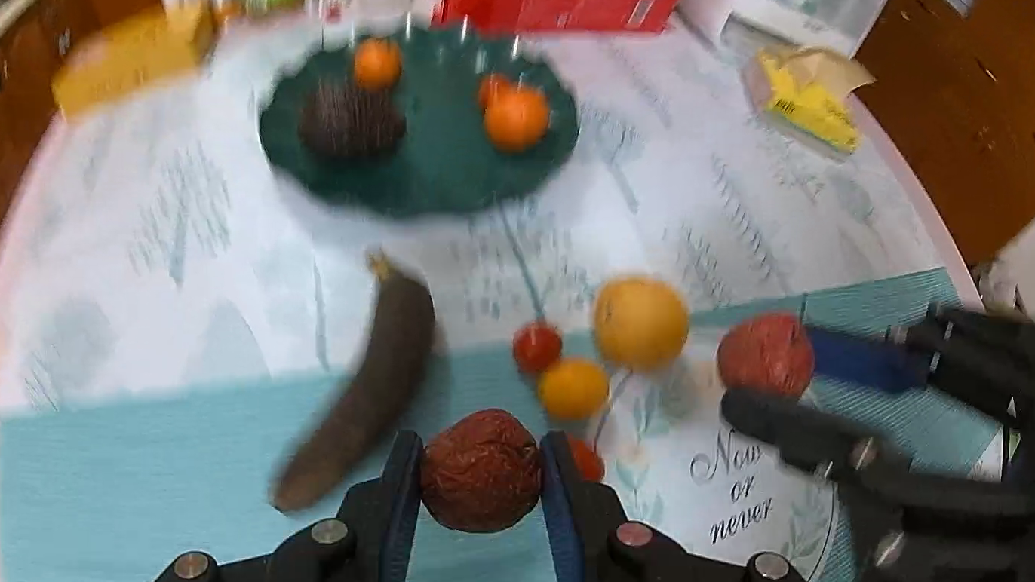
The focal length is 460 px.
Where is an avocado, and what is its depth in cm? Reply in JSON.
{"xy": [350, 124], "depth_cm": 25.8}
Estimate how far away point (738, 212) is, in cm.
32.5
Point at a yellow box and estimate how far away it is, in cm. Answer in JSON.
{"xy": [129, 60], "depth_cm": 30.0}
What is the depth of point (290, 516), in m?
0.206
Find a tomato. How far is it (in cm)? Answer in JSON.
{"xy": [537, 347], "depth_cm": 23.4}
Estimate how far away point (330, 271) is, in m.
0.266
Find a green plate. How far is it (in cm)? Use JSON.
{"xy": [446, 173], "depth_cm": 30.1}
